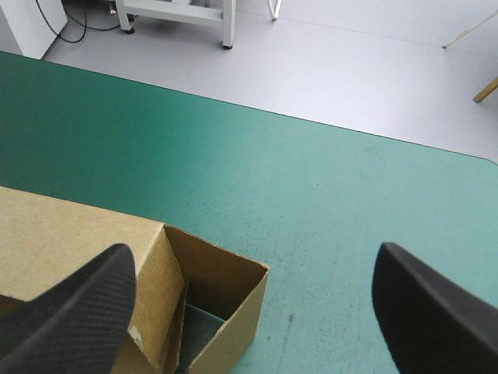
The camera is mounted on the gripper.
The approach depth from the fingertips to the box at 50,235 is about 18.4 centimeters.
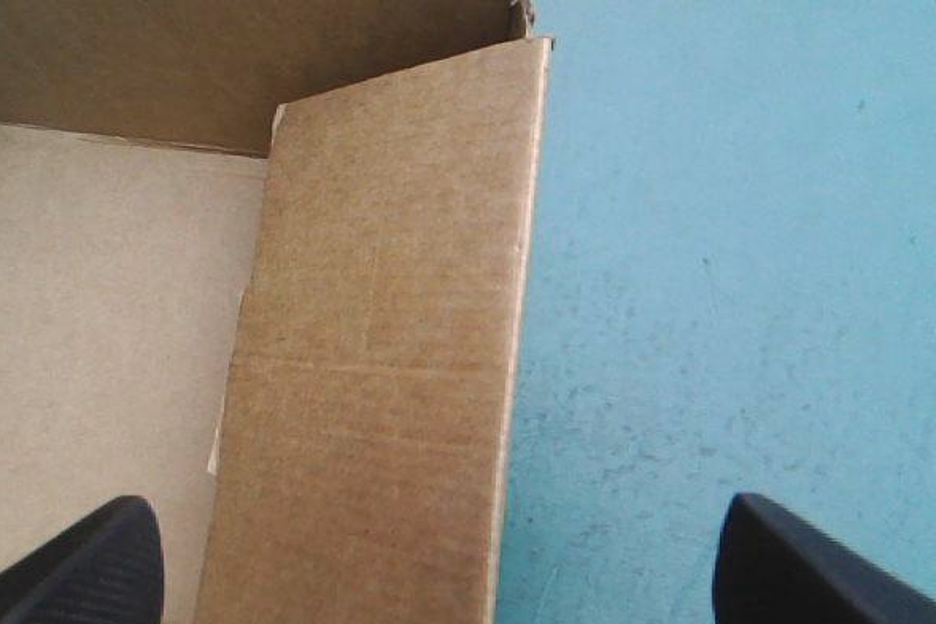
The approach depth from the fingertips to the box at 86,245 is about 19.1 centimeters.
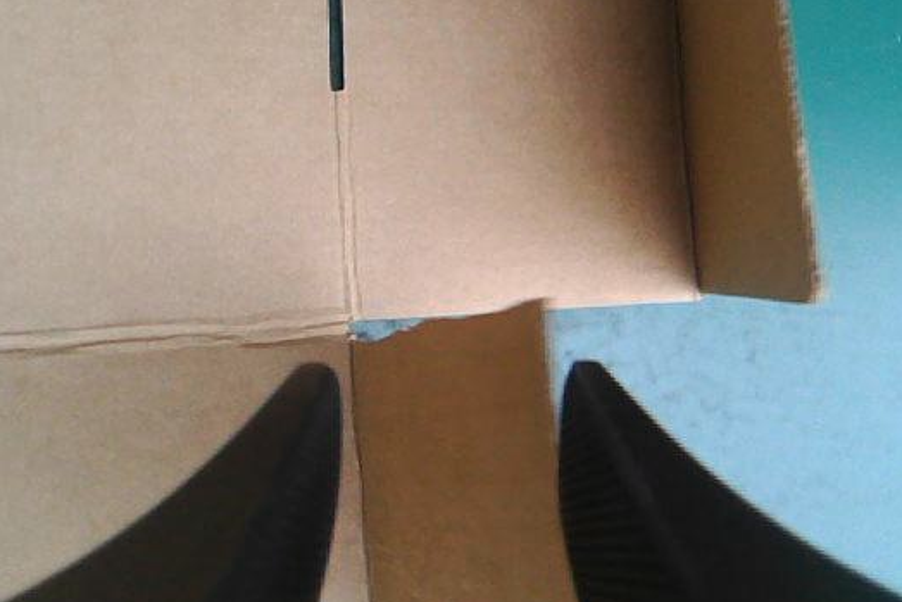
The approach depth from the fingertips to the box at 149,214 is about 8.8 centimeters.
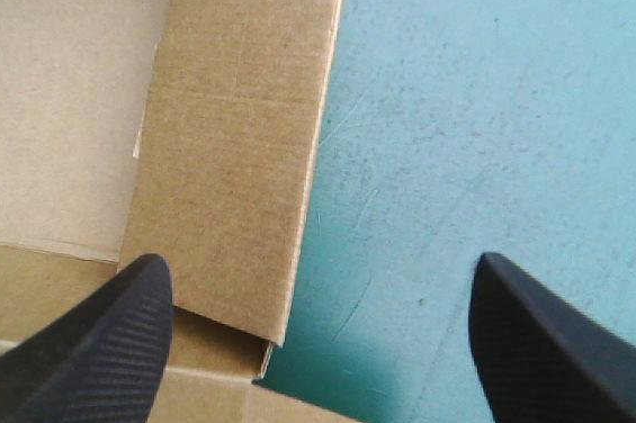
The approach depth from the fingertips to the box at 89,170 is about 18.8 centimeters.
